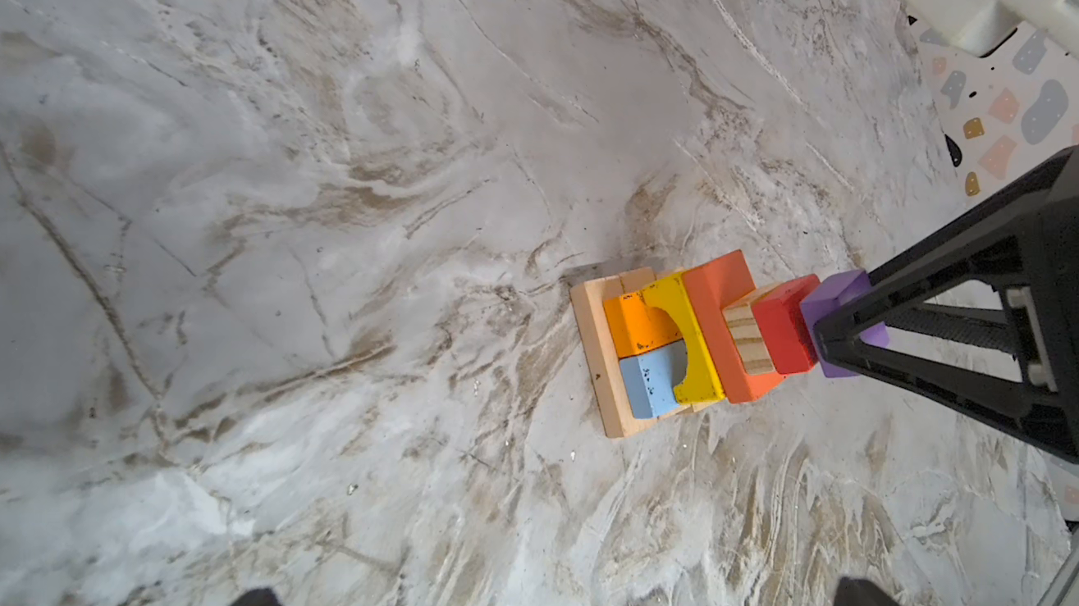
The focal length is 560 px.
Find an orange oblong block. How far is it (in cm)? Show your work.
Pixel: (646, 330)
Edge pixels: (632, 293), (651, 350)
Apparent span = √((651 − 632)² + (350 − 293)²) = 60 px
Real span ≈ 2.8 cm
Depth = focal length × real span ÷ apparent span = 560 × 2.8 ÷ 60 = 26.1 cm
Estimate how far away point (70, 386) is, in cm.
17.5
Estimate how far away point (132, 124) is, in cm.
19.9
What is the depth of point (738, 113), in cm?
41.3
